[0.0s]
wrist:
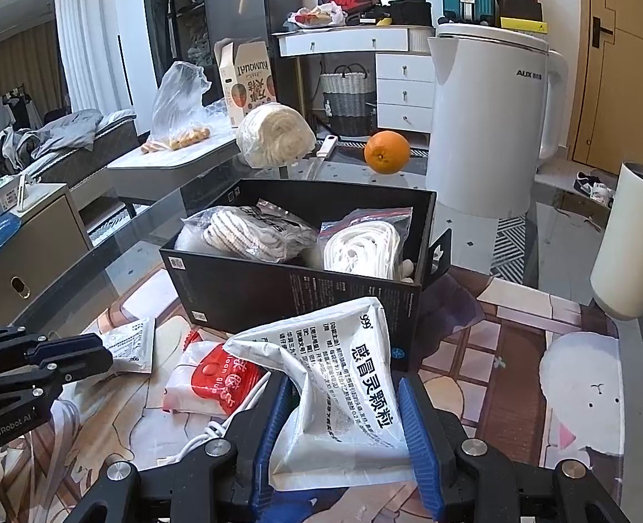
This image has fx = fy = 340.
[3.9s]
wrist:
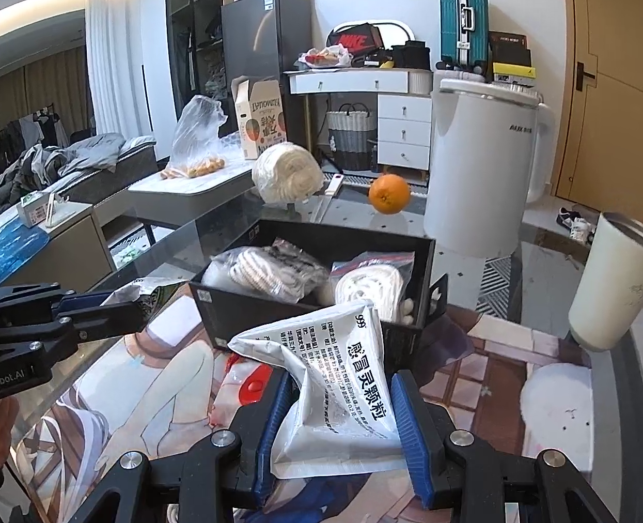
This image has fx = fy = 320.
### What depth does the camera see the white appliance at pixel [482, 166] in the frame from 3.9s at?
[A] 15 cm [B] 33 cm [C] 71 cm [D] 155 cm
B

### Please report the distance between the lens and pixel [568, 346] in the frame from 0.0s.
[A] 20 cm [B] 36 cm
A

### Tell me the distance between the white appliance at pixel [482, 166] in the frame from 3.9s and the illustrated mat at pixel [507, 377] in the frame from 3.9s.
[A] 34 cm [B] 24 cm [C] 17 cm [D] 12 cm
B

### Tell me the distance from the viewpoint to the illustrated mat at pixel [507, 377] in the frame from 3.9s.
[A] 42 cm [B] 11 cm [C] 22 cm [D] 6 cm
C

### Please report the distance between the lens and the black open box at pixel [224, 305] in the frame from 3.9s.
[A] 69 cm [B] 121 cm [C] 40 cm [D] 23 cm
D

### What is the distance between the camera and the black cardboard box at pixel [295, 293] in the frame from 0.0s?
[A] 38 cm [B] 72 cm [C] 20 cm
C

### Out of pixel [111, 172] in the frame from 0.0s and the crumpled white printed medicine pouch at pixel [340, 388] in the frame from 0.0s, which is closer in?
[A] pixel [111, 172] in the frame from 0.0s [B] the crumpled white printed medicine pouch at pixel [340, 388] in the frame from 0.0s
B

